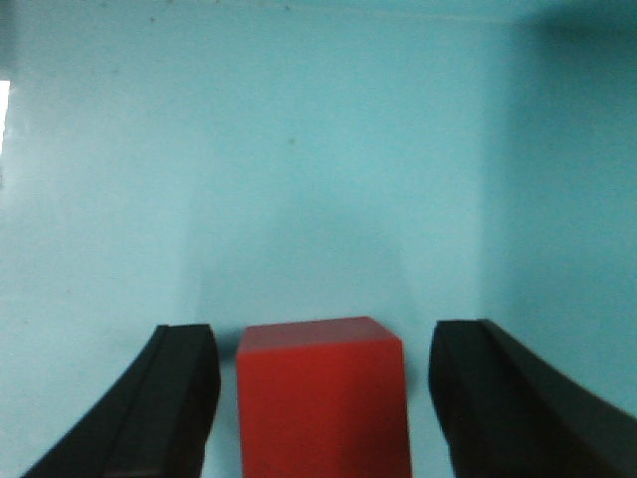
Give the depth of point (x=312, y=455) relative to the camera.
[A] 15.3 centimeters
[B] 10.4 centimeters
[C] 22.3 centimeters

B

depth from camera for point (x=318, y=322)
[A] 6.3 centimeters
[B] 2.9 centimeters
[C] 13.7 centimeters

C

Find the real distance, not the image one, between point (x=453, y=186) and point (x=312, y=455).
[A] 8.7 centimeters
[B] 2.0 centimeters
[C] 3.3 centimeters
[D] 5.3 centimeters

A

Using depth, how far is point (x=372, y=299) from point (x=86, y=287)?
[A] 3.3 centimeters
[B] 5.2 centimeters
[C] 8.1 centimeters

C

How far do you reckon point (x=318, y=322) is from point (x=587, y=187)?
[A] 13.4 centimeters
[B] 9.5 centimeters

B

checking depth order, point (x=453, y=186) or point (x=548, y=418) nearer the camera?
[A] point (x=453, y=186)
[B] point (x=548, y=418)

B

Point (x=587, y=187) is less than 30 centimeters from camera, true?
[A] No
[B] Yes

B

